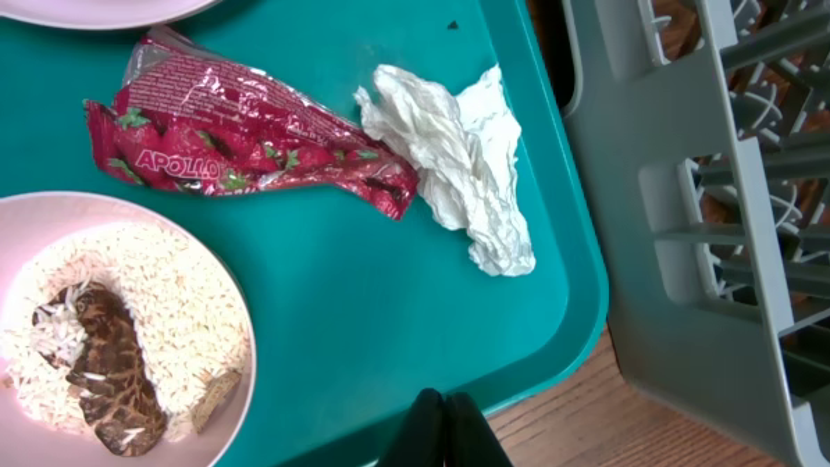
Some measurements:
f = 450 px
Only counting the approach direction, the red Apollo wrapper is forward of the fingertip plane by one hundred ten millimetres.
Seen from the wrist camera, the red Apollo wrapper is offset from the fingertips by ninety-four millimetres to the left.
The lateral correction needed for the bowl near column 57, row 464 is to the left.
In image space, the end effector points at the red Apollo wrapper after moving up.
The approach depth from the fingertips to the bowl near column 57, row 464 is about forty-nine millimetres.
